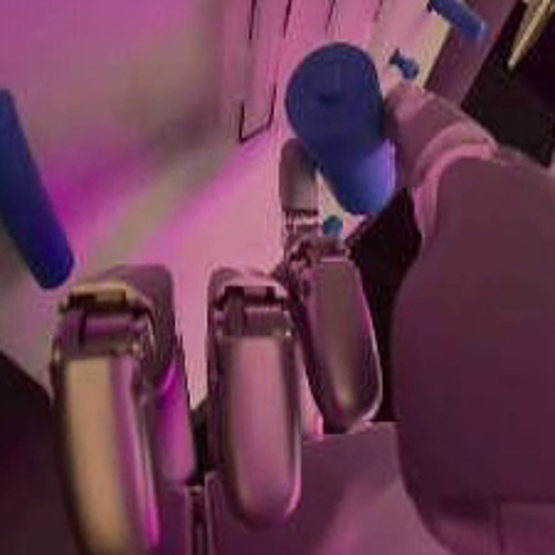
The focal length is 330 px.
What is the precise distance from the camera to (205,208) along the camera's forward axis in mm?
164

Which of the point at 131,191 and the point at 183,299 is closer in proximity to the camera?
the point at 131,191

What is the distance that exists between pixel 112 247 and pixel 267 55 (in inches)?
3.35

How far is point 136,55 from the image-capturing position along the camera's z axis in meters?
0.089

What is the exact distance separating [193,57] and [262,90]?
0.030m

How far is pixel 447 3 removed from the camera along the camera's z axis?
0.170m

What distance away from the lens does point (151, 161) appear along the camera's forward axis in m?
0.120

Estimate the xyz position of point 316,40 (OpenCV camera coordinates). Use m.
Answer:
(0.012, -0.076, 0.119)

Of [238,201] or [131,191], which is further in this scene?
[238,201]

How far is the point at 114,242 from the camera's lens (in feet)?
0.425

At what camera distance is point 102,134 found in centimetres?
9.7

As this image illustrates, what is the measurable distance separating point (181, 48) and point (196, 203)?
0.065 metres

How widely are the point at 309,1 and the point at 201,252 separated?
0.387 feet

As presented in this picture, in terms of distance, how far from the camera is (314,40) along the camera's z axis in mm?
119

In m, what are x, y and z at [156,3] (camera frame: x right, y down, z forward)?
(-0.039, -0.061, 0.082)

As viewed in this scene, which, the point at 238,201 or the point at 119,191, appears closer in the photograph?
the point at 119,191

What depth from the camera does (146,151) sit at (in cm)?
11.6

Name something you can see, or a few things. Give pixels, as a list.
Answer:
- loose blue peg (13, 186)
